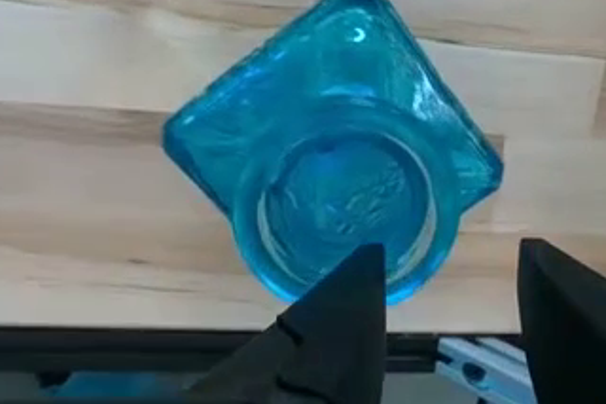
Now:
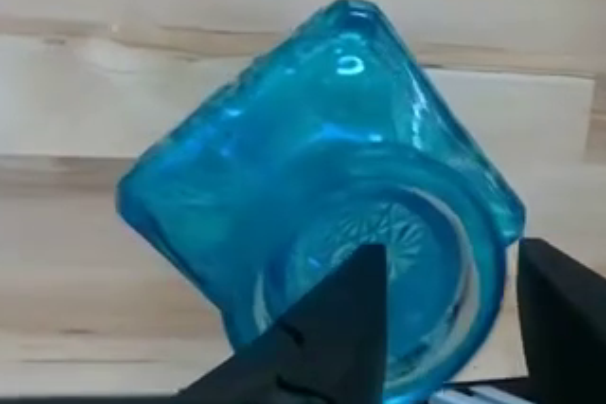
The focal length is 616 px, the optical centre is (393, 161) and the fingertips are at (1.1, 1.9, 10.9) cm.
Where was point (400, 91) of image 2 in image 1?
[394, 58]
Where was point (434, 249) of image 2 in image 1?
[407, 187]
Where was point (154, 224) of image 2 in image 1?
[190, 161]
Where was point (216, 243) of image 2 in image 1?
[237, 177]
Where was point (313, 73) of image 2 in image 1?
[323, 40]
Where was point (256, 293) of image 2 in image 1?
[259, 204]
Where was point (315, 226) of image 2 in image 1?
[312, 163]
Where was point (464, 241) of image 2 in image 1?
[428, 181]
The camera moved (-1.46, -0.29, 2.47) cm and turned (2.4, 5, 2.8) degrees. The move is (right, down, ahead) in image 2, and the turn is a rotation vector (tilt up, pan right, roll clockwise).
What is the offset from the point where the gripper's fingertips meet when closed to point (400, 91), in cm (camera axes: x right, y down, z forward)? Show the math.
In image 1: (394, 58)
Lens distortion: small
Without the rotation = (394, 58) rotated by (-2.4, -5, -2.8) degrees = (336, 85)
Parallax in x = 336 - 400 = -64 px
Pixels from centre = 336 - 393 = -57 px
Depth = (focal length × move right - pixels from centre × move ahead) / parallax = (616 × (-1.46) - (-57) × 2.47) / (-64) = (-899.36 - (-140.79)) / (-64) = -758.57 / (-64) = 11.9 cm
Right of the camera = (x - centre x) × depth / focal length = (400 - 393) × 11.9 / 616 = 0.1 cm
Down from the camera = (y - centre y) × depth / focal length = (91 - 161) × 11.9 / 616 = -1.4 cm
Offset = (right, down, depth) - fingertips = (0.1, -1.4, 11.9) - (1.1, 1.9, 10.9) = (-1.0, -3.3, 1.0) cm
Would closing now pinch that exact spot? no
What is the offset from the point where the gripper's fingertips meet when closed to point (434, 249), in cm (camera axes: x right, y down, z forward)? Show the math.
In image 1: (407, 187)
Lens distortion: small
Without the rotation = (407, 187) rotated by (-2.4, -5, -2.8) degrees = (355, 214)
Parallax in x = 355 - 434 = -79 px
Pixels from centre = 355 - 393 = -38 px
Depth = (focal length × move right - pixels from centre × move ahead) / parallax = (616 × (-1.46) - (-38) × 2.47) / (-79) = (-899.36 - (-93.86)) / (-79) = -805.5 / (-79) = 10.2 cm
Right of the camera = (x - centre x) × depth / focal length = (434 - 393) × 10.2 / 616 = 0.7 cm
Down from the camera = (y - centre y) × depth / focal length = (249 - 161) × 10.2 / 616 = 1.5 cm
Offset = (right, down, depth) - fingertips = (0.7, 1.5, 10.2) - (1.1, 1.9, 10.9) = (-0.4, -0.4, -0.7) cm
Would closing now pinch that exact spot? yes
